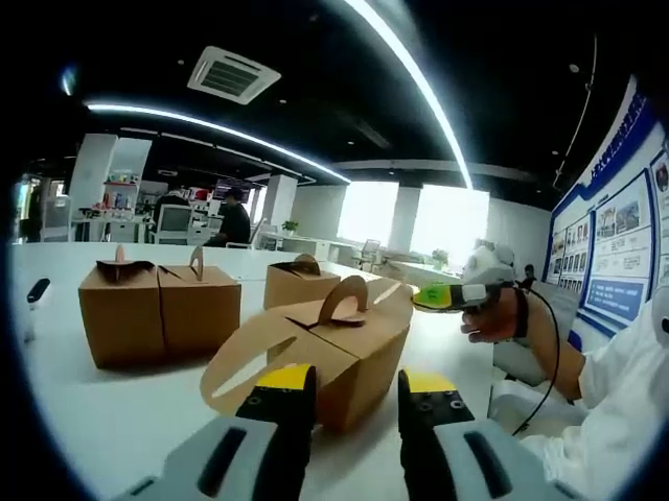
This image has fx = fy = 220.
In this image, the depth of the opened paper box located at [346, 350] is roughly 13.4 centimeters.
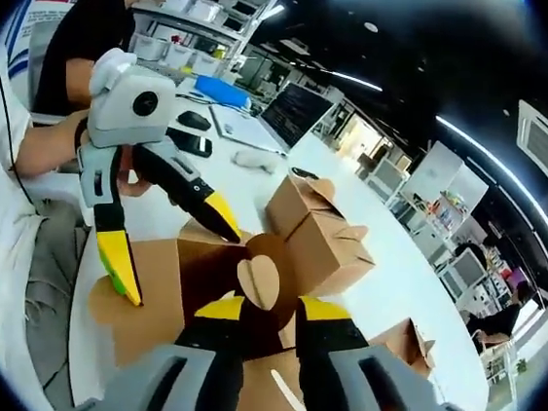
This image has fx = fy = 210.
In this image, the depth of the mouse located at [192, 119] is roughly 49.4 centimeters.
